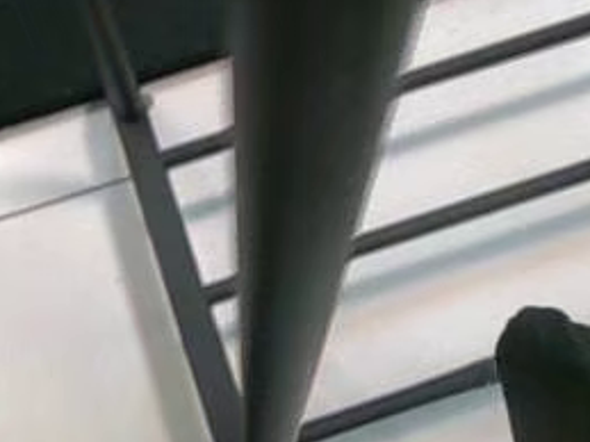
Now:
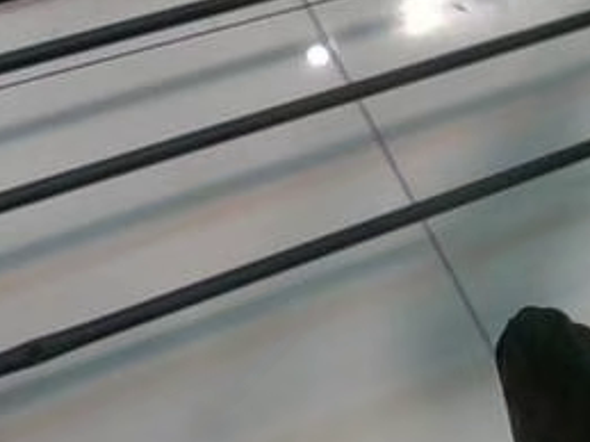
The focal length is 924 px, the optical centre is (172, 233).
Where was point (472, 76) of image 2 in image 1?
out of view
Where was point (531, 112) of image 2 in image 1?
out of view
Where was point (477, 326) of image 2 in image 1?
out of view
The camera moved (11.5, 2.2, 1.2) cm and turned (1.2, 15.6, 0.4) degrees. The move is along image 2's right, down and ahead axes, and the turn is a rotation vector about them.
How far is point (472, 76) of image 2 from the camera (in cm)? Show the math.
Match in image 1: out of view, so can't triangulate
Estimated depth ≈ 81.6 cm
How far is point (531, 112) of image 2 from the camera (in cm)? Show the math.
Match in image 1: out of view, so can't triangulate
Estimated depth ≈ 81.2 cm
